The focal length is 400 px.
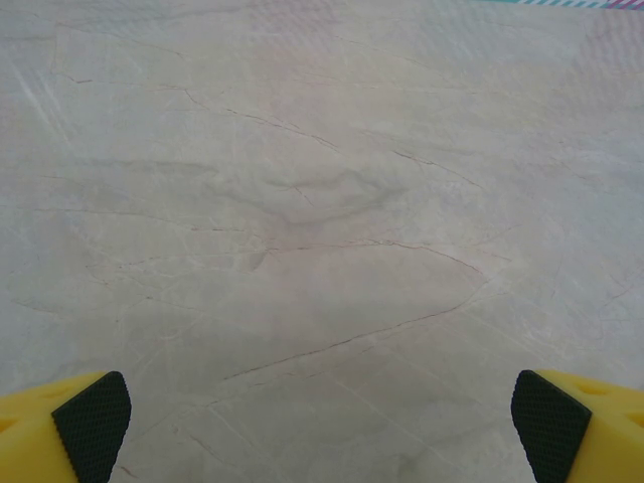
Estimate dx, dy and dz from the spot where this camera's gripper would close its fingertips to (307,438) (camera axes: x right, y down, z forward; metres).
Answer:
(-0.004, 0.031, 0.040)

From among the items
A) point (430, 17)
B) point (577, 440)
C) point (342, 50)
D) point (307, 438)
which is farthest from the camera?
point (430, 17)

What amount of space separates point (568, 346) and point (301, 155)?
5.99 inches

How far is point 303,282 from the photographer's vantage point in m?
0.169

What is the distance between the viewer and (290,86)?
0.251 metres

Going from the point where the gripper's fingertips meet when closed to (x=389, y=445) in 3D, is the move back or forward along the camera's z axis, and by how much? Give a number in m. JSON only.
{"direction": "forward", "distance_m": 0.041}

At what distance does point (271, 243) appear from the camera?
0.180 metres

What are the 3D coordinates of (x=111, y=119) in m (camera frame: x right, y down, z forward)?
(-0.117, -0.071, 0.224)

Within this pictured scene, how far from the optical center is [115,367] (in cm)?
14.3

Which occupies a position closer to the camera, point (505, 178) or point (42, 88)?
point (505, 178)

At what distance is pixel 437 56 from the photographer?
28.2 centimetres

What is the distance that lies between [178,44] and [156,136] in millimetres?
94

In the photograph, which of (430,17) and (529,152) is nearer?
(529,152)

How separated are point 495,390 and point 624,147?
184 millimetres

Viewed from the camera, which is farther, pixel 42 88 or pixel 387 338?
pixel 42 88

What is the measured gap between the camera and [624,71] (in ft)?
0.934

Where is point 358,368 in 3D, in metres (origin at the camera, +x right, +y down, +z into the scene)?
(0.016, 0.047, 0.148)

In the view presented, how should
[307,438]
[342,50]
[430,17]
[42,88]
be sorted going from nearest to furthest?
[307,438]
[42,88]
[342,50]
[430,17]

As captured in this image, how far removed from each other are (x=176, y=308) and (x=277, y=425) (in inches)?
2.39

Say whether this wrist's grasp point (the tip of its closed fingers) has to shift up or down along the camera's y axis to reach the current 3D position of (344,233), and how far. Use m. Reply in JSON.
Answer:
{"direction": "up", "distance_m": 0.039}

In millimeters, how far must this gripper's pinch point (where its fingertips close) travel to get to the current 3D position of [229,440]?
58

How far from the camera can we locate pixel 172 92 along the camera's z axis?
24.1cm

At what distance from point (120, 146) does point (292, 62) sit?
126 mm

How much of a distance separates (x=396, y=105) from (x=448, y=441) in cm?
18.9

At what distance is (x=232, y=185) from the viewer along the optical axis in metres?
0.199

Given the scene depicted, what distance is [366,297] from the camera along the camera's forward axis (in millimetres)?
166

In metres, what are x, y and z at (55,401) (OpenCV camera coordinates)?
(-0.049, 0.030, 0.074)
